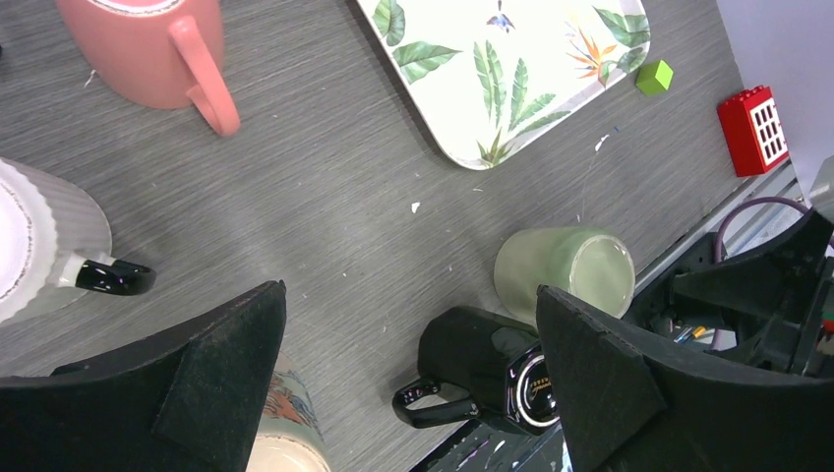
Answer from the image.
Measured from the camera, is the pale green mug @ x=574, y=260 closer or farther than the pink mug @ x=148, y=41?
farther

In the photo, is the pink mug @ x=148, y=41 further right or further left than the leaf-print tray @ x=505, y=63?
left

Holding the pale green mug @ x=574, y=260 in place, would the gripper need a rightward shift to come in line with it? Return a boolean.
true

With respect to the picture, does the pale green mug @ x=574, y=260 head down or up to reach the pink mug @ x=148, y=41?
up

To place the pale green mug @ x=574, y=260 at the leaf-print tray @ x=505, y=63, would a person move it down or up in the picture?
up

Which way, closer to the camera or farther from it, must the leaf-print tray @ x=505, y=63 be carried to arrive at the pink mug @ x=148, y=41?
closer

